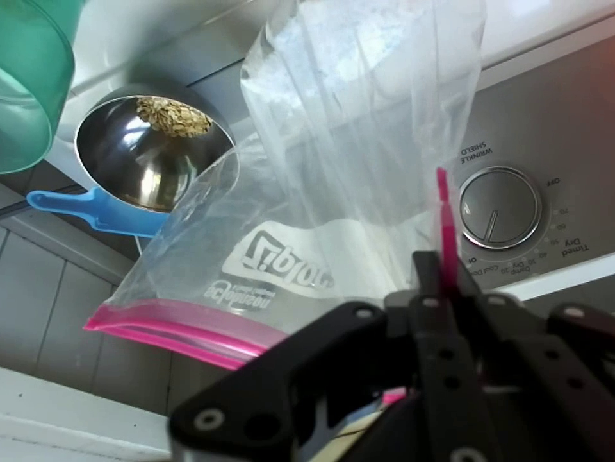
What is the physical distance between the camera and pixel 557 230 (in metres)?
0.355

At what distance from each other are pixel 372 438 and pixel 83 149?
0.359 metres

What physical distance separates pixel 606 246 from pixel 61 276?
64.9 centimetres

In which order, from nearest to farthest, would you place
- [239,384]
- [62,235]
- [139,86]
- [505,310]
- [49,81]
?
[239,384] → [505,310] → [49,81] → [139,86] → [62,235]

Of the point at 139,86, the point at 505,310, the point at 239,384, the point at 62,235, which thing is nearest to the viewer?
the point at 239,384

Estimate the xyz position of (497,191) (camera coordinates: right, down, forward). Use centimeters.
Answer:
(15.6, -3.2, 37.5)

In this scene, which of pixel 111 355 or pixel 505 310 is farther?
pixel 111 355

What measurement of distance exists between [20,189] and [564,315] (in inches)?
26.20

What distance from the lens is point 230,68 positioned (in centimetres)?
39.4

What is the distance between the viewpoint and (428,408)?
3.09 inches

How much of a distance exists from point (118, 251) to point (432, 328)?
69.8 centimetres

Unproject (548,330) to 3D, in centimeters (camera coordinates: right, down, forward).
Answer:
(6.0, 2.5, 11.2)

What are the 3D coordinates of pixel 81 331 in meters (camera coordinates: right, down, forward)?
(-0.305, 0.137, 0.669)

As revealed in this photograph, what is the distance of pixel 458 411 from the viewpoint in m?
0.077

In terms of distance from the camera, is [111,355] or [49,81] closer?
[49,81]

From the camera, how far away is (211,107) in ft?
1.276

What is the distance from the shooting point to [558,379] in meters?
0.086

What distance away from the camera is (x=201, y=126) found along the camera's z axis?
0.409 m

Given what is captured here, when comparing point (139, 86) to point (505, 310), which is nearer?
point (505, 310)

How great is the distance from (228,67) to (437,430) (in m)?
0.370

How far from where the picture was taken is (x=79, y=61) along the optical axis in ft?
1.254

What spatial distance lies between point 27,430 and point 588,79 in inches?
25.13

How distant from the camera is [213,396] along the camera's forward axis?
93 mm
